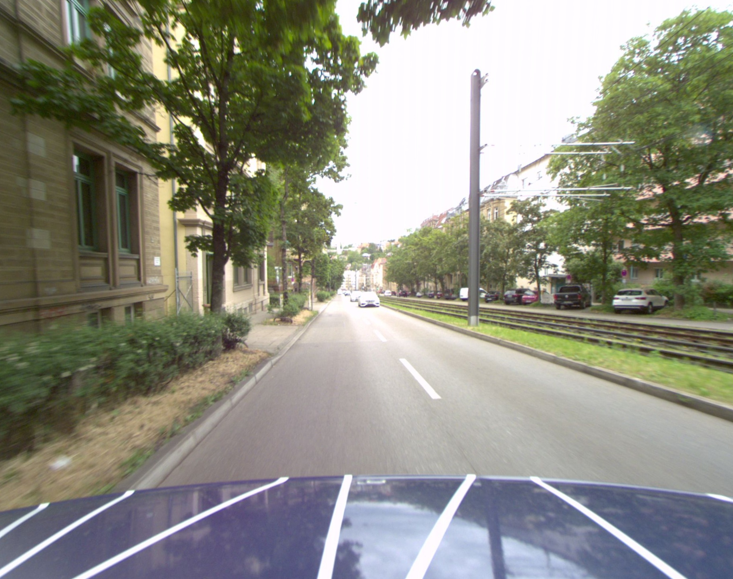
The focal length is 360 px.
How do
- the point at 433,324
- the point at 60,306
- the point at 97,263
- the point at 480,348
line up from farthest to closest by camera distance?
the point at 433,324 → the point at 480,348 → the point at 97,263 → the point at 60,306

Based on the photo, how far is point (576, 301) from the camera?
91.3 feet

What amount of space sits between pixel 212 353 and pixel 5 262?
348 centimetres

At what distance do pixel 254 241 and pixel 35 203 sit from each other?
3.77 metres

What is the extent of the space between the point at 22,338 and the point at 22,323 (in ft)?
0.84

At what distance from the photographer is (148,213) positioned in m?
10.1

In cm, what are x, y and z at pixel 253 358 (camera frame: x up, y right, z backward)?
(-156, -260, -811)

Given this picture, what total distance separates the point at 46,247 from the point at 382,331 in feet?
36.9

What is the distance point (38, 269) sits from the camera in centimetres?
607

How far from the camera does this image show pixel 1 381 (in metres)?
2.42

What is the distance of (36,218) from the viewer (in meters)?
6.05

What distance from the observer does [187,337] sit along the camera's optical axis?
5018 millimetres

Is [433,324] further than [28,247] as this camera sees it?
Yes

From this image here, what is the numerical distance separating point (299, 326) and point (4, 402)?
45.3 feet

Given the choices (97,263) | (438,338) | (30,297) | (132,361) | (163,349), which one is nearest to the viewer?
(132,361)

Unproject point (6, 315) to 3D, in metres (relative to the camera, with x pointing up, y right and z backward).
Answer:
(-0.41, -5.65, -5.40)

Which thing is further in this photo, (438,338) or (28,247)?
(438,338)

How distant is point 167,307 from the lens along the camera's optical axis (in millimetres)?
13134

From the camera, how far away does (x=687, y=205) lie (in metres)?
17.7

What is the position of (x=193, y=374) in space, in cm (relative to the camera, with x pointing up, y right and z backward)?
(-131, -268, -544)

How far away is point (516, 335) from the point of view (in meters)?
12.0

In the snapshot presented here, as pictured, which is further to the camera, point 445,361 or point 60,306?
point 445,361

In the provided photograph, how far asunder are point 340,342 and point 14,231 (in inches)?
317
